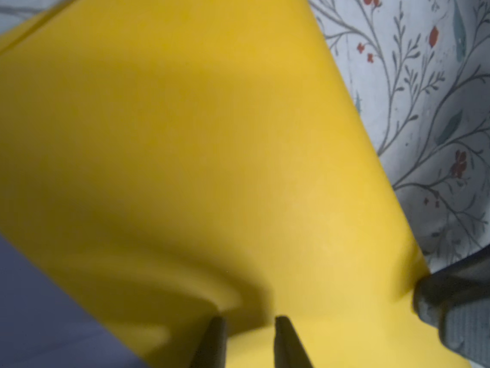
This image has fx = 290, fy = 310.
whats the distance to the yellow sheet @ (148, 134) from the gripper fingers My estimate: 2.6 inches.
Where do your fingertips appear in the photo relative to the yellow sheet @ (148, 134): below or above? In the photo, the fingertips are below the yellow sheet @ (148, 134).
